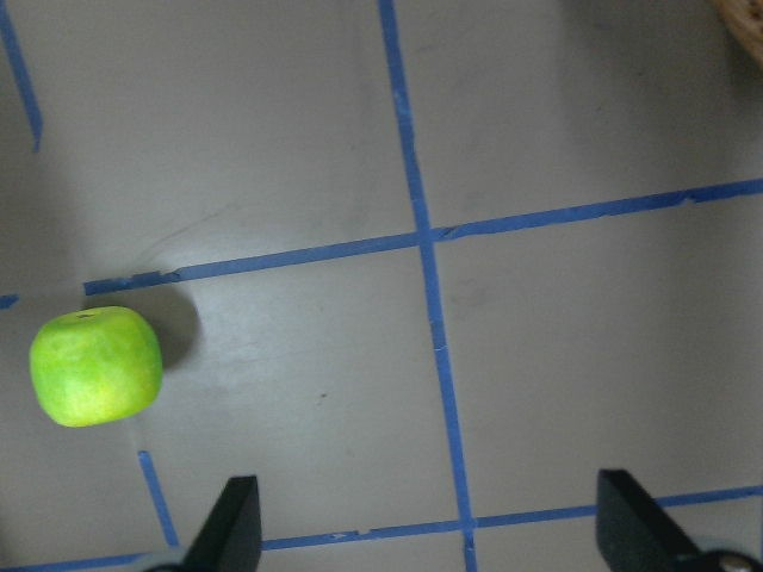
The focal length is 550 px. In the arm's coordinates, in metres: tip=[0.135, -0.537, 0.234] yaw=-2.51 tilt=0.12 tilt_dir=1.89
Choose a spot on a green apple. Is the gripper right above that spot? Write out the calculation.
Green apple: pixel (93, 358)
Where the gripper would land: (413, 292)
Offset right in the picture ≈ -0.204 m
Offset up in the picture ≈ -0.026 m
Picture right, in the arm's axes = (cos(yaw), sin(yaw)) = (cos(-2.51), sin(-2.51)) = (-0.807, -0.590)
Picture up, in the arm's axes = (-sin(yaw), cos(yaw)) = (0.590, -0.807)
Move = offset right × picture right + offset up × picture up = -0.204 × (-0.807, -0.590) + (-0.026) × (0.590, -0.807) = (0.149, 0.141) m
Target = tip + move = (0.135, -0.537) + (0.149, 0.141) = (0.284, -0.396) m
Distance to move = √(0.149² + 0.141²) = 0.205 m
Lined up (within 0.02 m)? 0.205 ≥ 0.02, so no
